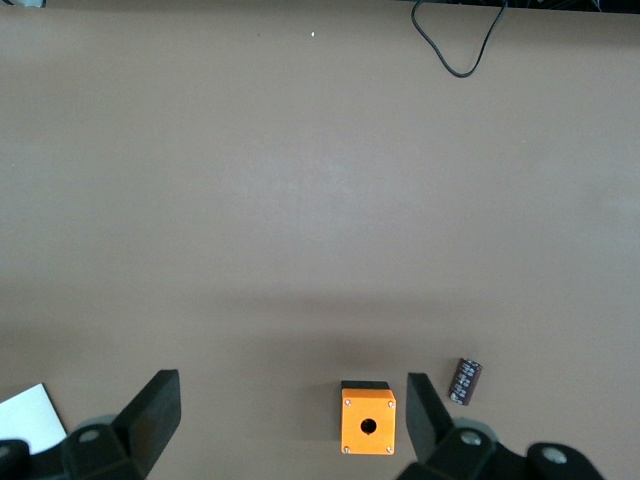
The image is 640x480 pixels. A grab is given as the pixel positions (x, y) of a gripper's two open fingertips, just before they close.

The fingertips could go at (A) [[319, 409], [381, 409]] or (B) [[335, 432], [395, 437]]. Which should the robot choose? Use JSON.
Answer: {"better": "B", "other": "finger_hits_object"}

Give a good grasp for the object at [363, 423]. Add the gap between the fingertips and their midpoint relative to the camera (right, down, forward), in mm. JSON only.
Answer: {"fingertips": [[334, 415], [396, 415]], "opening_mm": 90, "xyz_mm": [63, 252, 558]}

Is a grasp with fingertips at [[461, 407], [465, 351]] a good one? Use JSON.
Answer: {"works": true}

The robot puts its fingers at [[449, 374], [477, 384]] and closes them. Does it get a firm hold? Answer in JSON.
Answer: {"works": true}

